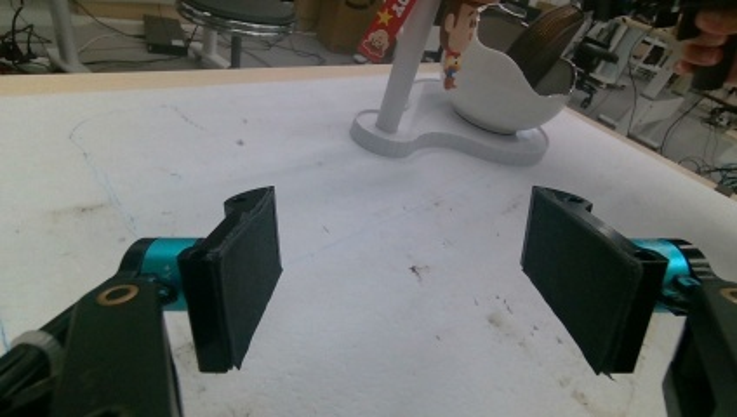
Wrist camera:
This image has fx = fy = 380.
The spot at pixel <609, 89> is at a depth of 143 in.
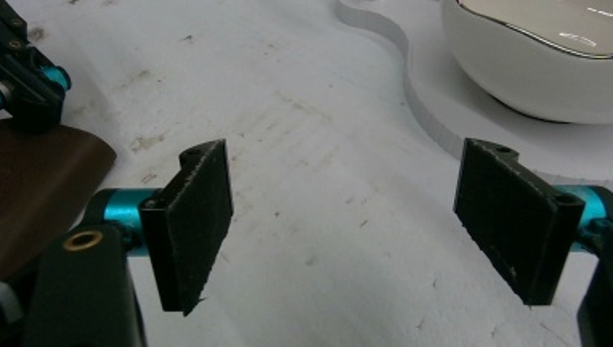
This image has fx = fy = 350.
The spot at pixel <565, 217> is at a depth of 3 in.
